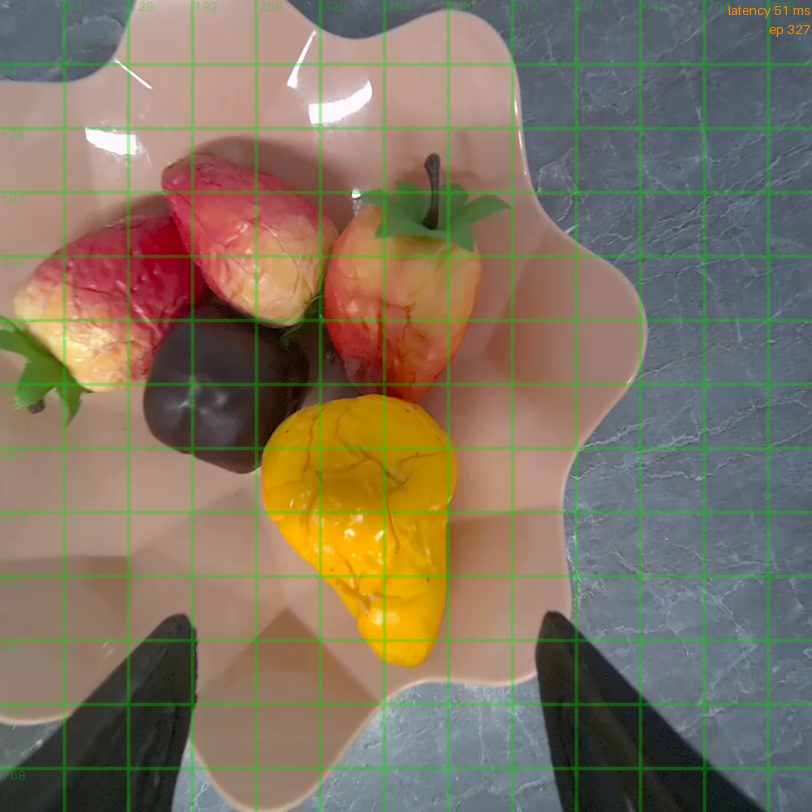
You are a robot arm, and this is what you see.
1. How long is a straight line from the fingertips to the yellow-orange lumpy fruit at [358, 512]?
approximately 5 cm
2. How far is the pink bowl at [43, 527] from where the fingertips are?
approximately 15 cm
